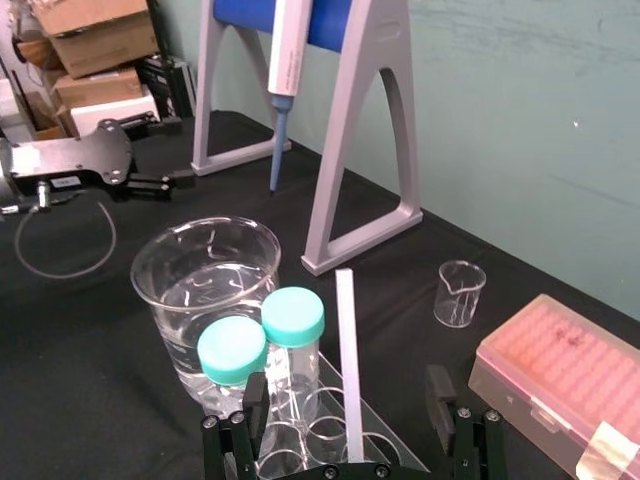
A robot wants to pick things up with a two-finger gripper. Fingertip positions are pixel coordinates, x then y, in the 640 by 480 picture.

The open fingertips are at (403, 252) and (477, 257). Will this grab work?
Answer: No

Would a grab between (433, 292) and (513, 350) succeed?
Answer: No

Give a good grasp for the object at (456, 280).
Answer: [[423, 290], [489, 309]]

